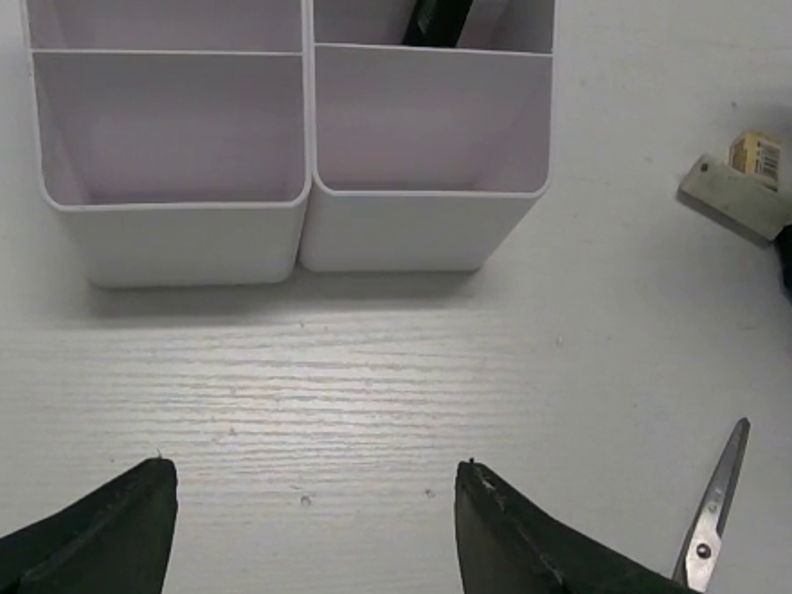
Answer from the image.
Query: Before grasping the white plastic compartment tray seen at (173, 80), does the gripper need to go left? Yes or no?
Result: Yes.
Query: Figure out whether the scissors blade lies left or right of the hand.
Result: Right.
